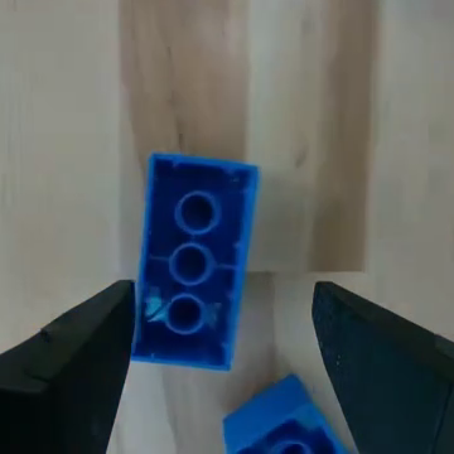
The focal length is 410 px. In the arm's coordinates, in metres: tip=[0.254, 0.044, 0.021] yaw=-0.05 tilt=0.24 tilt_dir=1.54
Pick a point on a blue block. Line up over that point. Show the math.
Blue block: at (192, 257)
Spot straight below the gripper: (229, 292)
Error right in the picture ≈ -0.012 m
Error up in the picture ≈ 0.010 m
Picture right, in the arm's axes = (cos(yaw), sin(yaw)) = (cos(-0.05), sin(-0.05)) = (0.999, -0.050)
Picture up, in the arm's axes = (-sin(yaw), cos(yaw)) = (0.050, 0.999)
Move = error right * picture right + error up * picture up = -0.012 * (0.999, -0.050) + 0.010 * (0.050, 0.999) = (-0.011, 0.011) m
Target = tip + move = (0.254, 0.044) + (-0.011, 0.011) = (0.243, 0.055) m
Distance to move = sqrt((-0.011)^2 + 0.011^2) = 0.016 m
Already lined up (within 0.02 m)? 0.016 < 0.02, so yes
